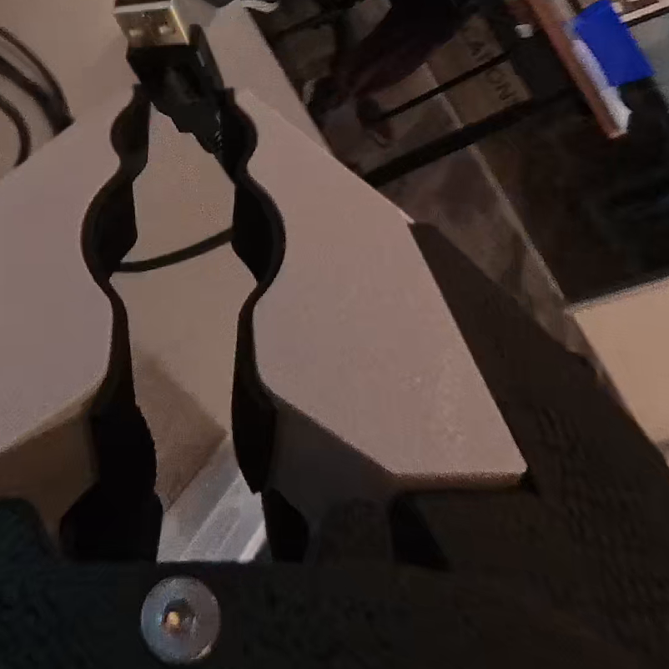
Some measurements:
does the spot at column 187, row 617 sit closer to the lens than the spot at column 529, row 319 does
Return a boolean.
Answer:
True
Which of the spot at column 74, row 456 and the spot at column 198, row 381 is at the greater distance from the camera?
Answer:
The spot at column 198, row 381
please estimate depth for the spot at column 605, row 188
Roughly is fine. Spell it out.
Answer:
Three hundred ninety-five centimetres
